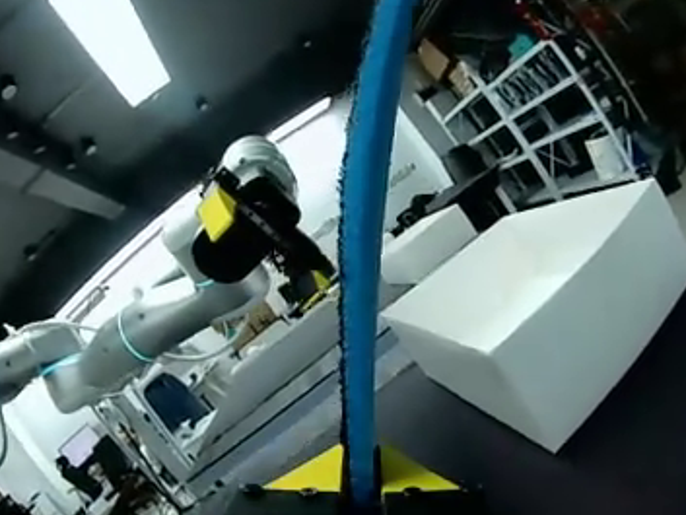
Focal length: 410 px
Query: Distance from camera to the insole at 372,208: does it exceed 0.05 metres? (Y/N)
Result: Y.
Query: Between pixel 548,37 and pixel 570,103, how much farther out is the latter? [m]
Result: 0.85
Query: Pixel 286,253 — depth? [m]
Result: 0.38
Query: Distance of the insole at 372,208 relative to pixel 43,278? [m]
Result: 5.80
